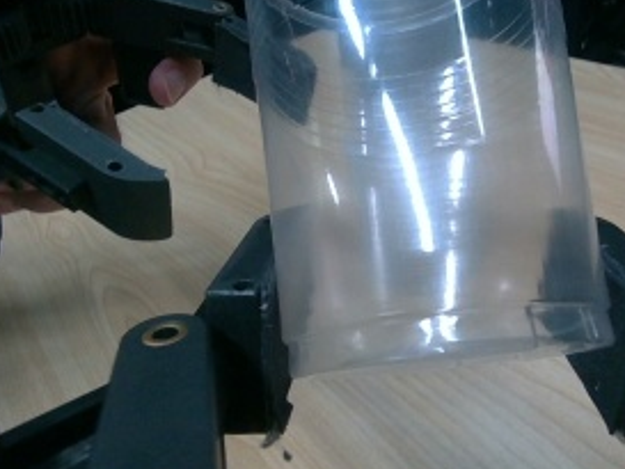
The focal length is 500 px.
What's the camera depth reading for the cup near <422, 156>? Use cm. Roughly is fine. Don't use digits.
Seven centimetres.
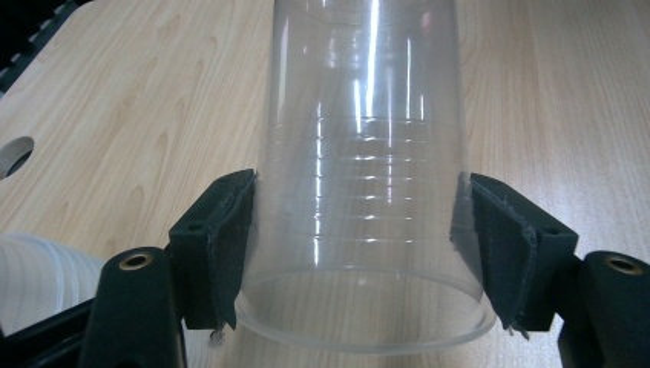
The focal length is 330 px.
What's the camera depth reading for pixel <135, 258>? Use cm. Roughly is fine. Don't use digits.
Seven centimetres.
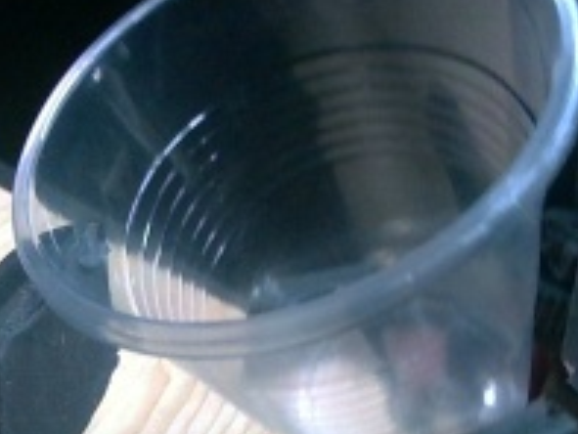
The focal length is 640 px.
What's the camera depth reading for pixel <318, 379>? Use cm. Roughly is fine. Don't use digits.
Seven centimetres.
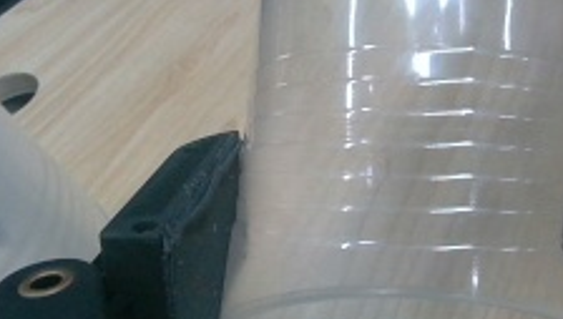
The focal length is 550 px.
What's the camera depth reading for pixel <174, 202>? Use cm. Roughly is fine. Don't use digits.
Eight centimetres.
